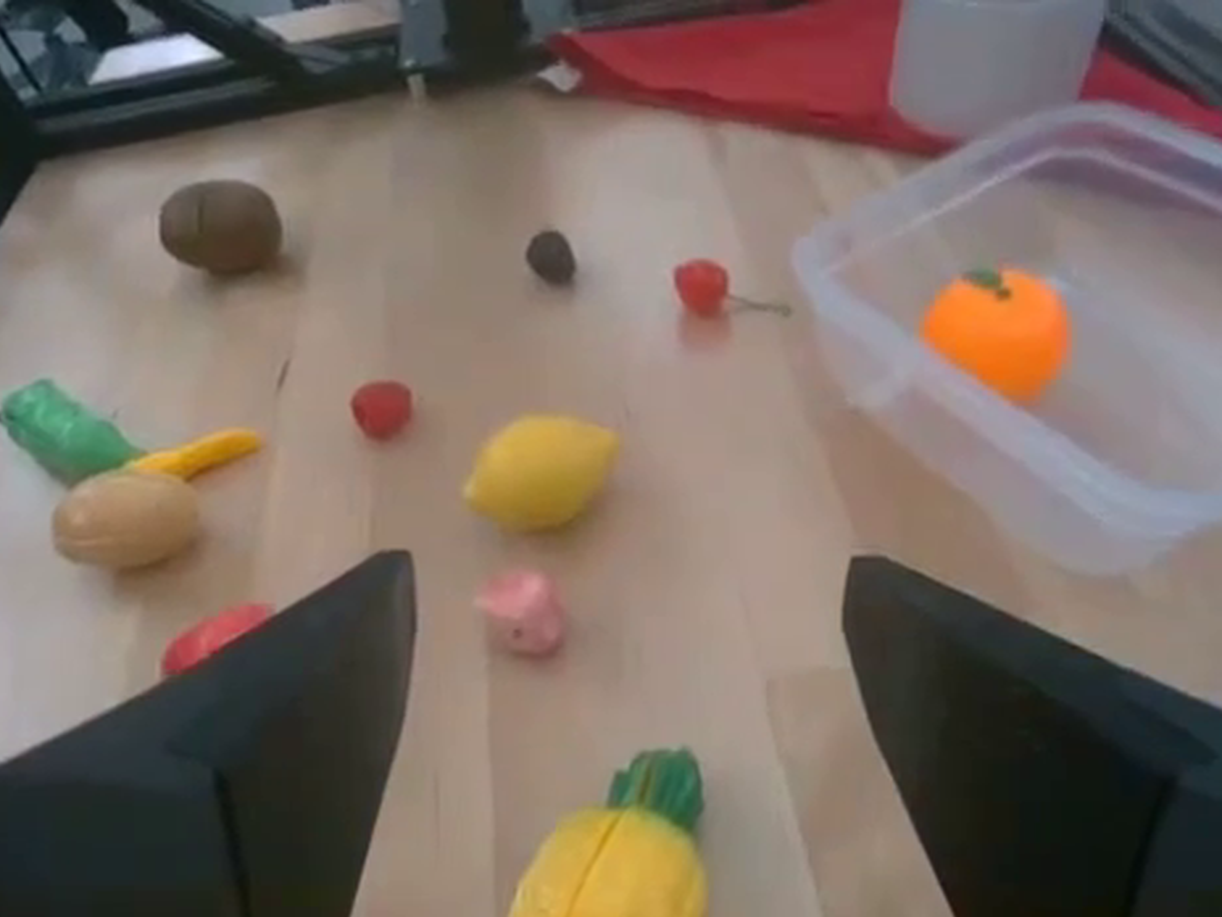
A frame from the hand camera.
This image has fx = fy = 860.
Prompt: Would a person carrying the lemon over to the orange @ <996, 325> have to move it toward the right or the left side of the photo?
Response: right

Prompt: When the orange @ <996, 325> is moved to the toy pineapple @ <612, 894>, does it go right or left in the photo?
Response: left

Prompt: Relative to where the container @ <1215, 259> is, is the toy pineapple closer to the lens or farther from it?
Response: closer

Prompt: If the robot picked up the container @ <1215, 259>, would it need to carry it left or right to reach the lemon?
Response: left

